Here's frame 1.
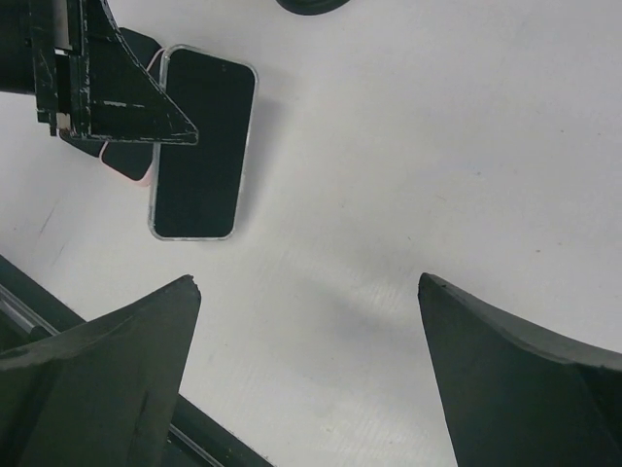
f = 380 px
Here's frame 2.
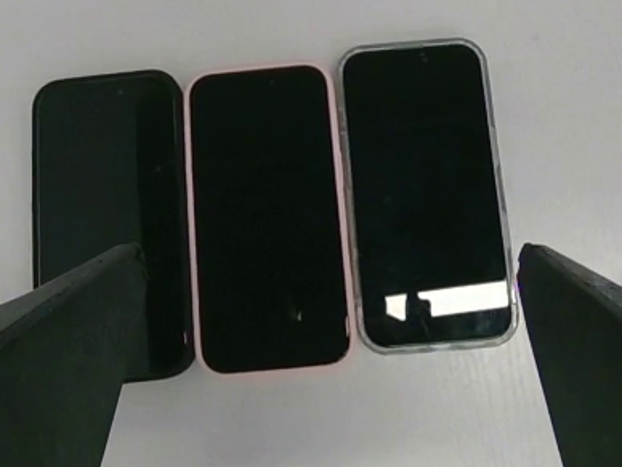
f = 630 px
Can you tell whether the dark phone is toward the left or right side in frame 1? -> left
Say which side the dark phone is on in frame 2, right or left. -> left
